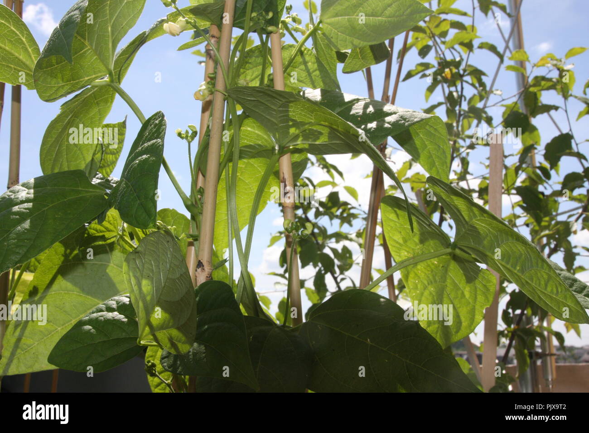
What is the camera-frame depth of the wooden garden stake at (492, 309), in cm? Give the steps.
Edge pixels: (497, 133), (488, 391)
True size across the line of sight ≈ 36.7 cm
Apparent size = √((497 - 488)² + (391 - 133)²) = 258 px
Focal length ≈ 450 px
Depth = focal length × true size / apparent size = 450 × 36.7 / 258 = 64.0 cm
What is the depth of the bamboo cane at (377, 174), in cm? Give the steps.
Edge pixels: (405, 34), (366, 287)
True size across the line of sight ≈ 32.9 cm
Apparent size = √((405 - 366)² + (287 - 34)²) = 256 px
Depth = focal length × true size / apparent size = 450 × 32.9 / 256 = 57.8 cm
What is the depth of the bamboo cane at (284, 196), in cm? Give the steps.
Edge pixels: (277, 31), (295, 326)
True size across the line of sight ≈ 28.9 cm
Apparent size = √((295 - 277)² + (326 - 31)²) = 296 px
Depth = focal length × true size / apparent size = 450 × 28.9 / 296 = 43.9 cm
